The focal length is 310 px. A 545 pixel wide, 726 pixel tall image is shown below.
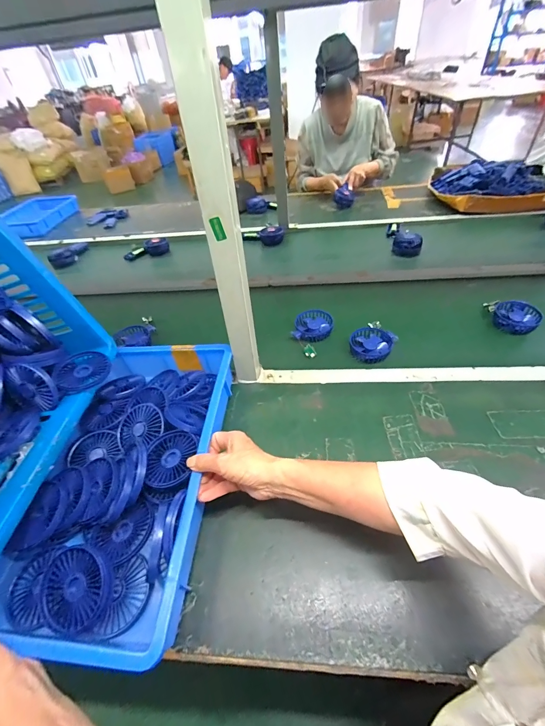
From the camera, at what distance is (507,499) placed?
280 millimetres

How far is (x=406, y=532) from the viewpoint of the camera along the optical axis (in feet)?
1.042

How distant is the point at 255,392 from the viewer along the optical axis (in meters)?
0.592

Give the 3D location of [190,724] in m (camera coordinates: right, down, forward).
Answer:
(-0.206, 0.910, 0.769)

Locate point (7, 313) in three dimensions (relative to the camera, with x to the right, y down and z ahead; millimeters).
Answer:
(-405, -75, 467)

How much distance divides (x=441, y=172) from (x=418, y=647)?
1.552m

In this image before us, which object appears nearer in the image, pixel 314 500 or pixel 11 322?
pixel 314 500

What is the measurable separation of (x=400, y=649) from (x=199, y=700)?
0.805 meters

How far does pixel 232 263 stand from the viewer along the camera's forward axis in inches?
17.15

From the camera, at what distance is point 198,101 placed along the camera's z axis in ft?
1.032

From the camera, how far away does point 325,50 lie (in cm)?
111.3

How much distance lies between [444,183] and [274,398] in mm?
1208

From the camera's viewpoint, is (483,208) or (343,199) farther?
(343,199)

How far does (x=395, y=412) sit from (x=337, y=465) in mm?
229

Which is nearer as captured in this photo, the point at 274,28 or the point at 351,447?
the point at 351,447

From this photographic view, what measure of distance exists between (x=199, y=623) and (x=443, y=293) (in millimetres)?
948

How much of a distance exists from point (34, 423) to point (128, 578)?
10.55 inches

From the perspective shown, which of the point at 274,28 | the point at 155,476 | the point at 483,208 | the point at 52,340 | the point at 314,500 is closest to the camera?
the point at 314,500

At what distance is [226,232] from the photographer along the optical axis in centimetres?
40.6

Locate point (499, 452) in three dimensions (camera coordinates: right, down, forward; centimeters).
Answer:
(34.9, 13.9, 47.1)

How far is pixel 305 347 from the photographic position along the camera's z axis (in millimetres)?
673

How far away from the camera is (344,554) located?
404 mm

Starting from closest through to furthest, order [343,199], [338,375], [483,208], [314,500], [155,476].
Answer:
1. [314,500]
2. [155,476]
3. [338,375]
4. [483,208]
5. [343,199]
